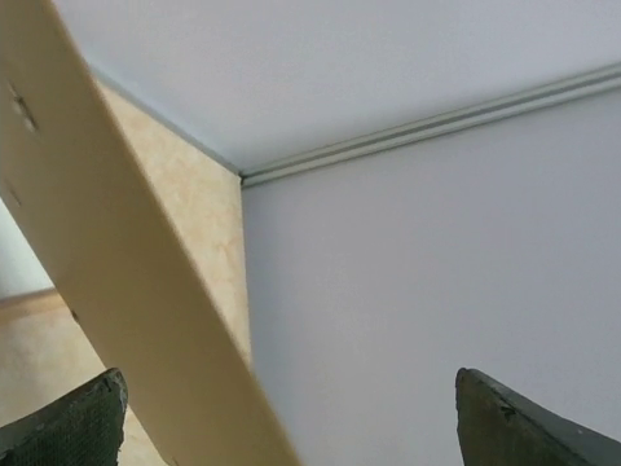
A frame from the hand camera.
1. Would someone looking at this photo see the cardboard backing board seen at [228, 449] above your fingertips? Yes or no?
no
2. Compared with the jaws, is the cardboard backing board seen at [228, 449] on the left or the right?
left
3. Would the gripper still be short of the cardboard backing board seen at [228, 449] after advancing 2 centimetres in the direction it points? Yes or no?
yes
